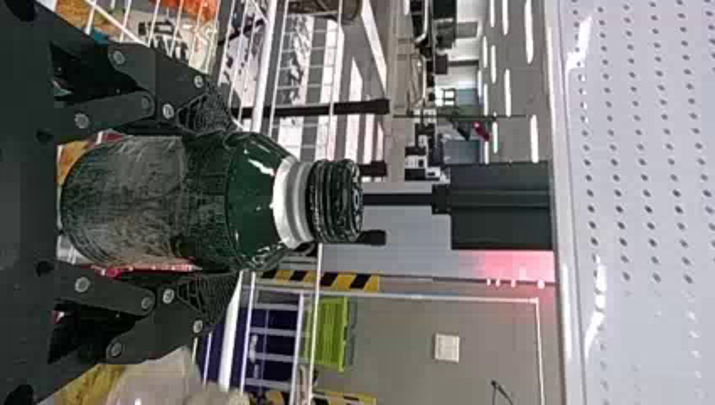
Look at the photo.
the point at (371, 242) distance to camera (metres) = 1.60
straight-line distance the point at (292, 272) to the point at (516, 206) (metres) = 1.35
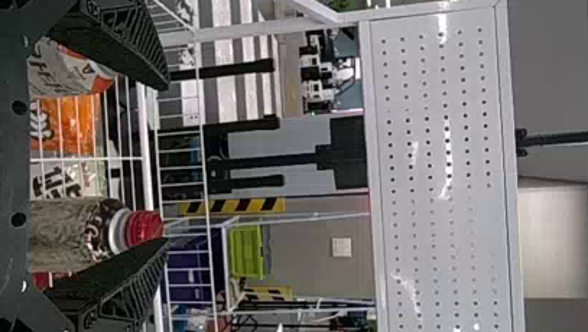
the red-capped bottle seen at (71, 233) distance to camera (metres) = 0.25
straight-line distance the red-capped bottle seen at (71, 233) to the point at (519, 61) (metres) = 2.90
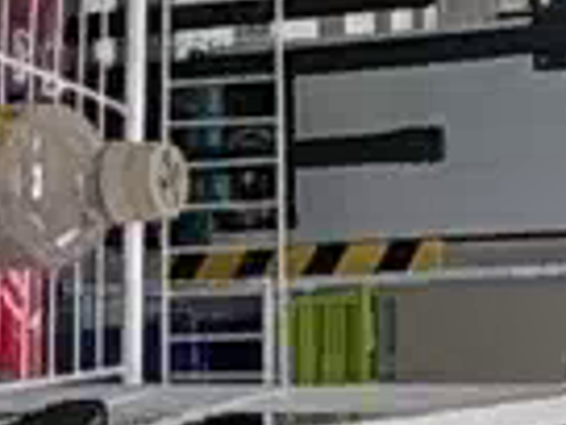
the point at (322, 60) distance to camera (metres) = 1.53
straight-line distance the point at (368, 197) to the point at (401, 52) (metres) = 0.84
